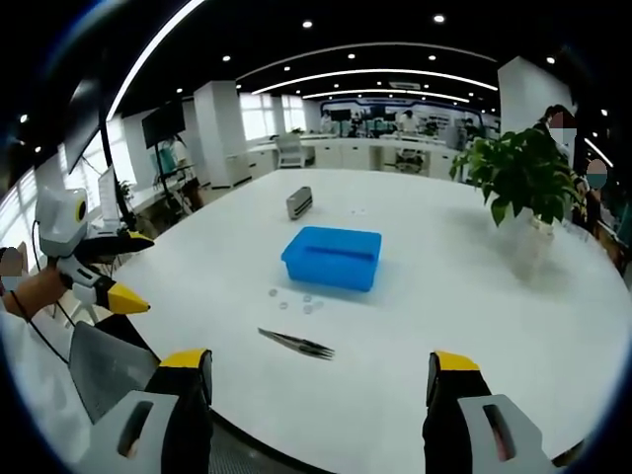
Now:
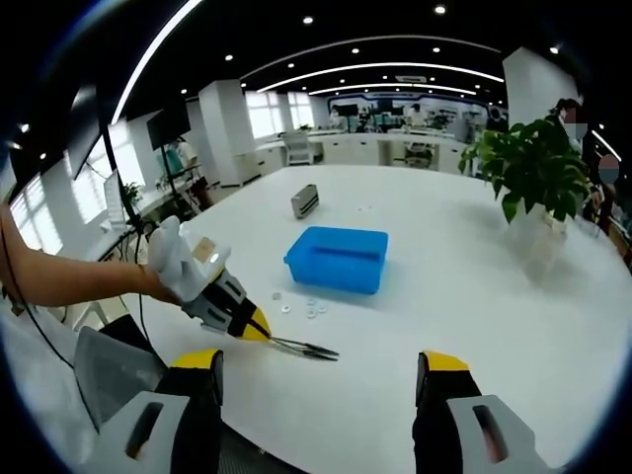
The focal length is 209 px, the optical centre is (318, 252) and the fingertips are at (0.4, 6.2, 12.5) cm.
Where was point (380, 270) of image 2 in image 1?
[374, 269]
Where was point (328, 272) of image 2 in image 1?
[324, 269]
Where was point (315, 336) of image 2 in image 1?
[311, 332]
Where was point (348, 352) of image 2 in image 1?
[343, 347]
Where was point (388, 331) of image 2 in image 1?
[383, 327]
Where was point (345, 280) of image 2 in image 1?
[340, 278]
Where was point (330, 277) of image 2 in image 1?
[326, 275]
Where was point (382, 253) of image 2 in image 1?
[376, 253]
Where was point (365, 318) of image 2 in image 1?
[360, 314]
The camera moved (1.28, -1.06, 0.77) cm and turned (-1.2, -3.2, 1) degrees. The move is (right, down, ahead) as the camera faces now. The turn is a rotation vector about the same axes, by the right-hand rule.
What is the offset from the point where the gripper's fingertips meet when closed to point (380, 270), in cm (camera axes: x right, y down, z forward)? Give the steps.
In image 1: (374, 269)
Lens distortion: small
Corrected for the turn = (374, 269) rotated by (1.2, 3.2, -1) degrees = (387, 264)
Parallax in x = 387 - 380 = 7 px, too small to triangulate
Depth by eye: about 29.8 cm
Right of the camera: about 9.1 cm
Down from the camera: about 2.6 cm
Offset = (right, down, depth) - fingertips = (9.1, 2.6, 29.8) - (0.4, 6.2, 12.5) = (8.7, -3.6, 17.3) cm
Between the fingers? no
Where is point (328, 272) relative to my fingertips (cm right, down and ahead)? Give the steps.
In image 1: (324, 269)
Lens distortion: small
Corrected for the turn = (324, 269) rotated by (1.2, 3.2, -1) degrees = (336, 264)
Parallax in x = 336 - 328 = 8 px, too small to triangulate
Depth by eye: about 33.4 cm
Right of the camera = (x - centre x) * depth / focal length = (328 - 318) * 33.4 / 209 = 1.6 cm
Down from the camera = (y - centre y) * depth / focal length = (272 - 252) * 33.4 / 209 = 3.2 cm
Offset = (right, down, depth) - fingertips = (1.6, 3.2, 33.4) - (0.4, 6.2, 12.5) = (1.2, -3.0, 20.9) cm
Between the fingers? no
